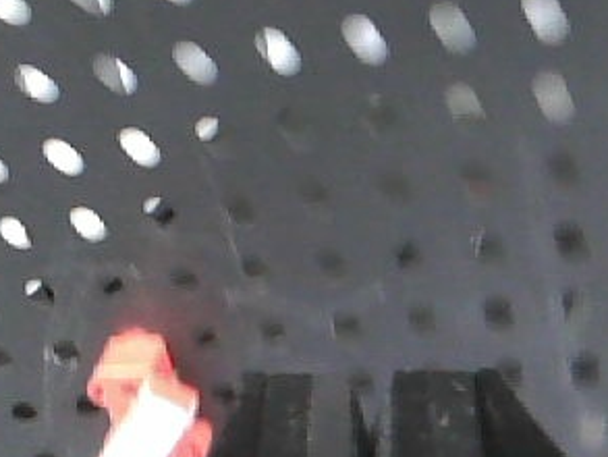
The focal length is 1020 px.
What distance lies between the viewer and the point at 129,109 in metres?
0.20

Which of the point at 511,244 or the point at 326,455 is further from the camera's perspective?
the point at 511,244

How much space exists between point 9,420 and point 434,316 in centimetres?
10.8

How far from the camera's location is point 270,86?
7.53 inches

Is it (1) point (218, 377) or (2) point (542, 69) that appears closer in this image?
(2) point (542, 69)

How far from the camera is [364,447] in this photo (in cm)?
10.2

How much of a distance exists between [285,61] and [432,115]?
29 millimetres

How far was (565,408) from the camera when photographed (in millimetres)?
219

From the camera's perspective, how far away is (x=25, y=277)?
0.23 m

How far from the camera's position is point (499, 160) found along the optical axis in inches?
7.51

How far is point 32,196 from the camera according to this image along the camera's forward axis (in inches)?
8.46

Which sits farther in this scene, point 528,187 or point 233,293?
point 233,293

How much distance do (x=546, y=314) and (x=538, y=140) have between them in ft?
0.13

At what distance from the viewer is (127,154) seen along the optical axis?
205 mm

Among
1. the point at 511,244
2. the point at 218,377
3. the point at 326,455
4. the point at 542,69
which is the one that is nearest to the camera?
the point at 326,455

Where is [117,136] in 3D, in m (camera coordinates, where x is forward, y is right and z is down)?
(0.203, -0.037, -0.018)

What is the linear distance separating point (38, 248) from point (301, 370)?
2.43 inches

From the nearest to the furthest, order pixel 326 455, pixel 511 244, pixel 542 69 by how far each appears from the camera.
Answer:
1. pixel 326 455
2. pixel 542 69
3. pixel 511 244

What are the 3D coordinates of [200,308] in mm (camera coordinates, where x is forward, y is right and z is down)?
(223, -22, 17)

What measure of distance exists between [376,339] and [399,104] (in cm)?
5.6

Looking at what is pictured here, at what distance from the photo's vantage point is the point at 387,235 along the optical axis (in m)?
0.20

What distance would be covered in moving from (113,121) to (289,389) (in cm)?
10.6

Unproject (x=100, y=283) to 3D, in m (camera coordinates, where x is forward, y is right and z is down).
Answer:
(0.224, -0.044, 0.012)
